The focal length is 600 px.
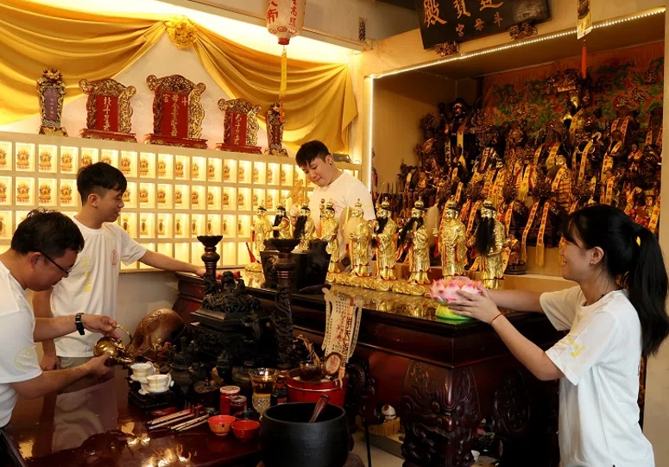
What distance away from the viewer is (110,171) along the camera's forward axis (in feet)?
9.74

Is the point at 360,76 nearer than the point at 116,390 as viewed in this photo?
No

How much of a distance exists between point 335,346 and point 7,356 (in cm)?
102

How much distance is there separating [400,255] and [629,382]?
1178 millimetres

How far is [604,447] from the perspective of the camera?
5.58 feet

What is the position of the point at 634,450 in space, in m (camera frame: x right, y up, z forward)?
(0.86, -0.62, 1.73)

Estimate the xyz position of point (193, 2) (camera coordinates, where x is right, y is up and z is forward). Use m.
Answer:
(-1.02, 1.67, 4.35)

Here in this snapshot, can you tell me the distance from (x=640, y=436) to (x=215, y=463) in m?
1.23

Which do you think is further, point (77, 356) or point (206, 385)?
point (77, 356)

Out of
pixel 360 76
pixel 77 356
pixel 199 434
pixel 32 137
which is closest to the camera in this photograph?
pixel 199 434

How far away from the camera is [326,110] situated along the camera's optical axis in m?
5.42

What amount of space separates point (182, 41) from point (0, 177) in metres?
1.69

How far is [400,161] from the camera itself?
5.93 meters

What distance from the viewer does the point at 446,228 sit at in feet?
7.30

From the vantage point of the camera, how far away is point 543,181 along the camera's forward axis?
490 cm

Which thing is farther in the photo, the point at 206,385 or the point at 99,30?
the point at 99,30

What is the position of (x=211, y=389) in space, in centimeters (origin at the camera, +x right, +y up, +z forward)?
(-43, -55, 211)

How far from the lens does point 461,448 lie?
1.73 meters

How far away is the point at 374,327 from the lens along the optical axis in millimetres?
1979

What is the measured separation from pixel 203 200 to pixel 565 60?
11.1 feet

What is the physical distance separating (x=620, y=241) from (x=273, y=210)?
3.36 metres

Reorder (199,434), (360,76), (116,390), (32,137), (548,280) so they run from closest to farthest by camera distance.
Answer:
(199,434) < (116,390) < (32,137) < (548,280) < (360,76)

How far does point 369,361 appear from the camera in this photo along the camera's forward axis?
1.99 meters
